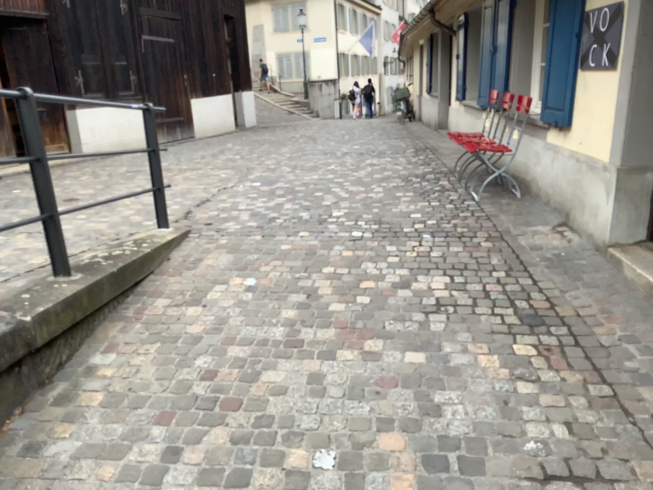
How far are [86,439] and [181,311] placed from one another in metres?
1.07

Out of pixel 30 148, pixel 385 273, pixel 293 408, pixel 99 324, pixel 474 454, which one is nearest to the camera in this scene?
pixel 474 454

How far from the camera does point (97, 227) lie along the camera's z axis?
14.9 feet

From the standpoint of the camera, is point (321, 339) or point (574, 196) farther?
point (574, 196)

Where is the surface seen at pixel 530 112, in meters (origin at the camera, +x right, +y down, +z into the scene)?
(1.83, -1.16, 4.66)

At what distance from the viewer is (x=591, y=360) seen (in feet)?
7.97

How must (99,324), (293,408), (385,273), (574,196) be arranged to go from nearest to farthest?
(293,408), (99,324), (385,273), (574,196)

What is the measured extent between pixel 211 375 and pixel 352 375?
647mm

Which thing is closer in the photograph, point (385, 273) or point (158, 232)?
point (385, 273)

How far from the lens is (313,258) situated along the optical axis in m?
3.79

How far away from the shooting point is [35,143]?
2693mm

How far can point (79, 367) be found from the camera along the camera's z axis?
8.45 feet

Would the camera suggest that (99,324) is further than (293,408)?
Yes

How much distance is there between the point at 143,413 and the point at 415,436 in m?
1.12

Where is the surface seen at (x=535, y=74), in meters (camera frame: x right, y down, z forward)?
(1.82, -1.45, 4.53)

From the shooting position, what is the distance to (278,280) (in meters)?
3.44

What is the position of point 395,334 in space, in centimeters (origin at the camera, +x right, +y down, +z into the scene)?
(38, 46, 274)

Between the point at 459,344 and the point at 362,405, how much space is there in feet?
2.20

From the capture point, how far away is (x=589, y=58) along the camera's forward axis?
11.7 ft

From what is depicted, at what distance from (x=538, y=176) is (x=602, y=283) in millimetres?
1677

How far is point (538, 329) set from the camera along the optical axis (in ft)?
8.89

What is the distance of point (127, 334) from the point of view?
2857 millimetres

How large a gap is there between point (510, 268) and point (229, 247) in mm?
2016
